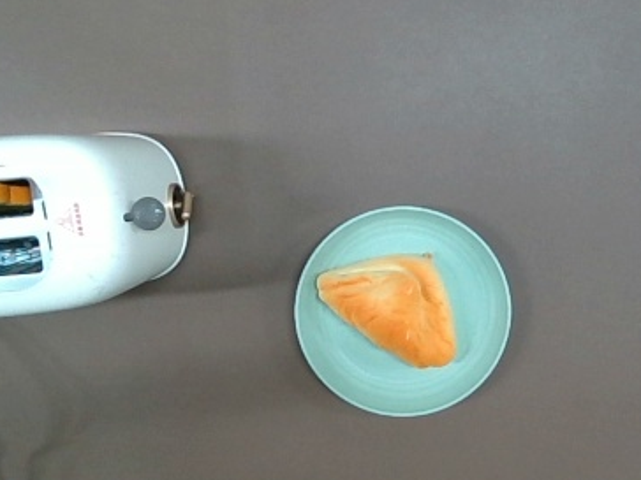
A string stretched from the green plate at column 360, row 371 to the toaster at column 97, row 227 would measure 279 mm.
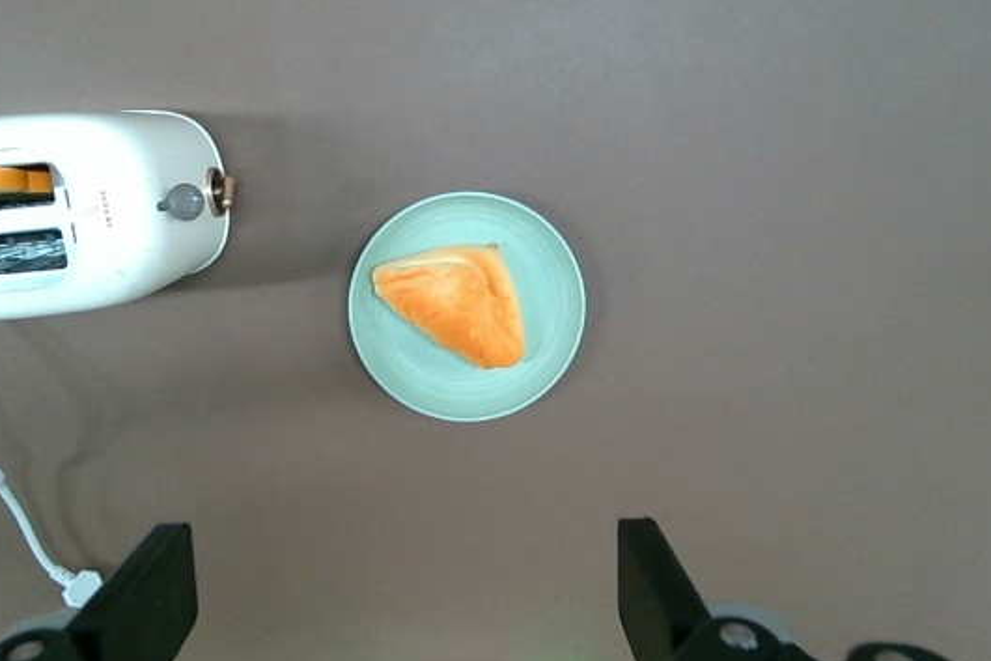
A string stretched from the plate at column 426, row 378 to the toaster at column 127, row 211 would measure 286 mm.
